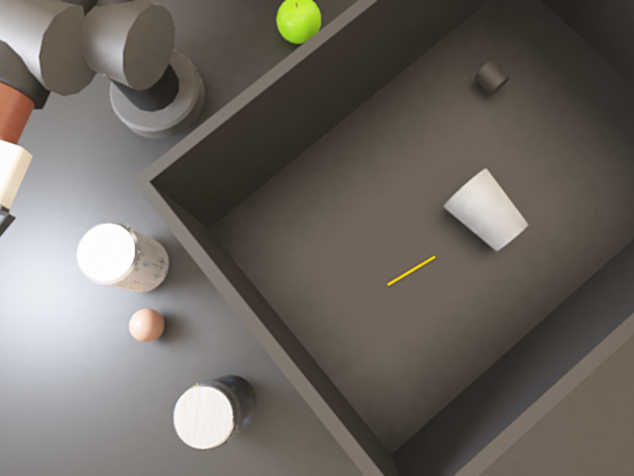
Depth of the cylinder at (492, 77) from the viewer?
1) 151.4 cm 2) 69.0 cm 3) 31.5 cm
2
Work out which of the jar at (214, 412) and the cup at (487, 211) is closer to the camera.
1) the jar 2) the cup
1
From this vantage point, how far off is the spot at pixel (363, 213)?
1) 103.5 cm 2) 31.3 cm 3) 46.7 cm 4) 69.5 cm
4
